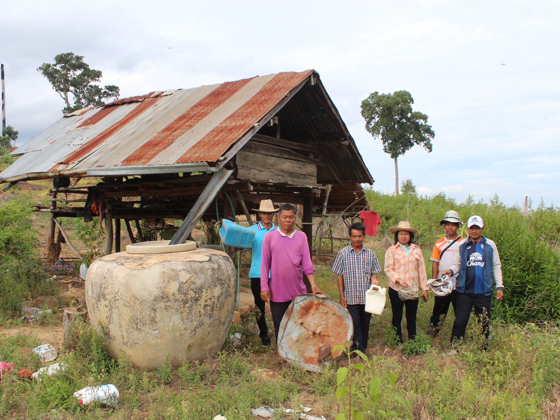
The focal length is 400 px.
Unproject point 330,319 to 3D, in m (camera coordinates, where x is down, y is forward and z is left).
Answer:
(1.19, 4.40, -0.55)

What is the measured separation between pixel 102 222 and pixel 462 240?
815 centimetres

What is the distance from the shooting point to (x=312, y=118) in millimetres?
8372

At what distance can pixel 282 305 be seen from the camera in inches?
179

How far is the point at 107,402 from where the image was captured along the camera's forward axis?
357cm

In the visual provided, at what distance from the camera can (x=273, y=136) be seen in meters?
8.78

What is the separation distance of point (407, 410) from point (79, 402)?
2.83 metres

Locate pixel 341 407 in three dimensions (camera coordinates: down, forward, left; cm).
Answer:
(174, 356, -55)

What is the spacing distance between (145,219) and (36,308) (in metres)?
6.83

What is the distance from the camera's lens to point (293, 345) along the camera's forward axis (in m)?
4.42

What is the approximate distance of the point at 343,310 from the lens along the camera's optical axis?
4.36 m

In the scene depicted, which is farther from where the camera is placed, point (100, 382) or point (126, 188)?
point (126, 188)

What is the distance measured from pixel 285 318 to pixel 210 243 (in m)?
9.27

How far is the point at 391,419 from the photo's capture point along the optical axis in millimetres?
3252

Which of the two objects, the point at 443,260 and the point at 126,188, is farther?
the point at 126,188

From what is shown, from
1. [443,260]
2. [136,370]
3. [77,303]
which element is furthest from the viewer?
[77,303]

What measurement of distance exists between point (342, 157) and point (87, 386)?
23.5 feet

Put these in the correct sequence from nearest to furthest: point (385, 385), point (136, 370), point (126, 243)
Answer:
1. point (385, 385)
2. point (136, 370)
3. point (126, 243)

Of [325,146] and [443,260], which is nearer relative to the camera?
[443,260]

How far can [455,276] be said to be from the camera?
506 centimetres

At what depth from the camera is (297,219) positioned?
65.1 ft

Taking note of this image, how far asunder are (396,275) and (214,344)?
7.39 ft

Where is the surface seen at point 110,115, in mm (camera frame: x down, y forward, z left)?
(-2137, 9149, 3843)
